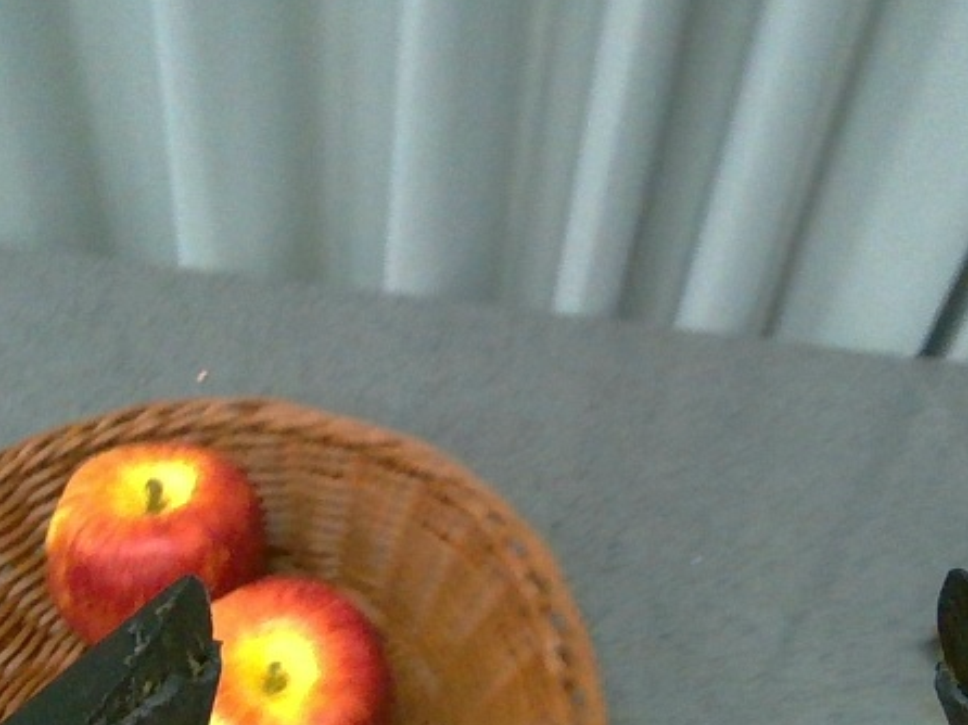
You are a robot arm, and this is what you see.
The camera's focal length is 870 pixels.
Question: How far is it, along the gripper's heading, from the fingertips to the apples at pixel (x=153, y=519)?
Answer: 138 mm

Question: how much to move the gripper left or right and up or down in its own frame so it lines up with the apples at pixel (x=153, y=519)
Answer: left 111 mm and down 97 mm

